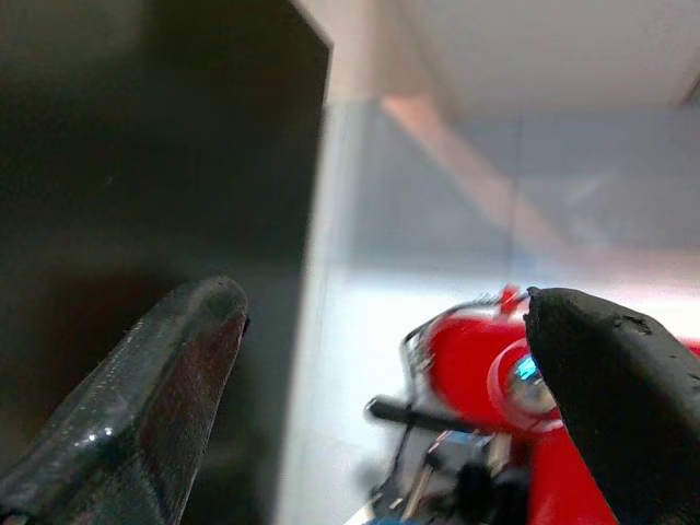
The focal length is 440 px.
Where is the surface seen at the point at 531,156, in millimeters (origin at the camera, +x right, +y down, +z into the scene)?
(248, -138, 607)

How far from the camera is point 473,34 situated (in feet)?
1.591

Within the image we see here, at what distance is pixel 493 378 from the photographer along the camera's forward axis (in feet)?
1.228

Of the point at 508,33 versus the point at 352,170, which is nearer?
the point at 508,33

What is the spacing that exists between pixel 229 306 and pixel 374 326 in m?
0.587

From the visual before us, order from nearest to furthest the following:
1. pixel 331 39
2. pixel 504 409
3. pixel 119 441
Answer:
pixel 119 441 < pixel 504 409 < pixel 331 39

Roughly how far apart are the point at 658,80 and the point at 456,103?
0.239m

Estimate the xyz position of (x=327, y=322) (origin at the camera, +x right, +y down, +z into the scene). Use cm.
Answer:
(-3.8, 10.3, 69.6)

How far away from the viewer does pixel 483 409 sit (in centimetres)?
37.8

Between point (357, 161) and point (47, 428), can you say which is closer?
point (47, 428)

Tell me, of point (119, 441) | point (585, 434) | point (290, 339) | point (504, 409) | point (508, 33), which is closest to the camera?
point (119, 441)

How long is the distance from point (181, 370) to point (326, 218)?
0.661 m

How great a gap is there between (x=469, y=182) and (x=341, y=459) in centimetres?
45.2

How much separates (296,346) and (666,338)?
61.2 cm

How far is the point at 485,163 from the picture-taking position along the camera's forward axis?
63.2cm

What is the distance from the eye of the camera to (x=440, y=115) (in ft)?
2.188

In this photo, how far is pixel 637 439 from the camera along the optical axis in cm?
6.7

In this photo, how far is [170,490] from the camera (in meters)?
0.065

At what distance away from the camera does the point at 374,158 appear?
2.316 feet

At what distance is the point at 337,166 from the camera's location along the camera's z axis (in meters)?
0.731

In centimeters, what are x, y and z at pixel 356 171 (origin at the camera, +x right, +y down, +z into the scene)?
(0.7, -13.9, 71.6)

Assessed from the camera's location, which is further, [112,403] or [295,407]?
[295,407]
